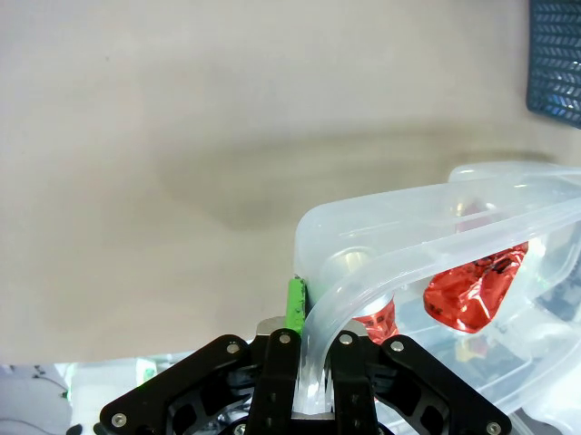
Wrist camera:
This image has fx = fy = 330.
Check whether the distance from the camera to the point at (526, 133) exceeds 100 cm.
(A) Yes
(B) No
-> (B) No
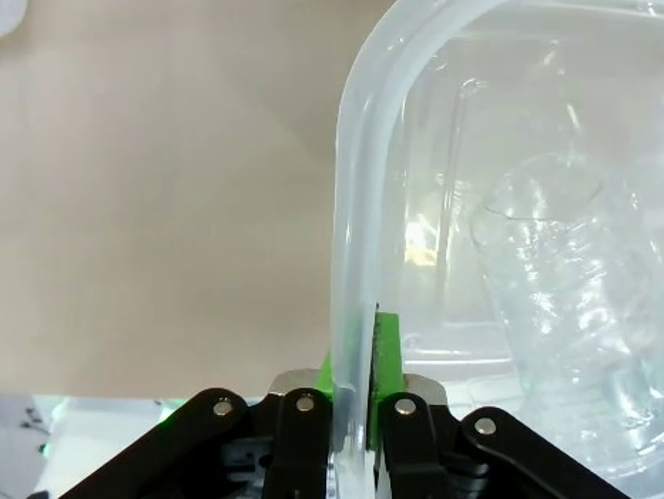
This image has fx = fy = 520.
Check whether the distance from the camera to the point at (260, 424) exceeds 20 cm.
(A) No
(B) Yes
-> (A) No
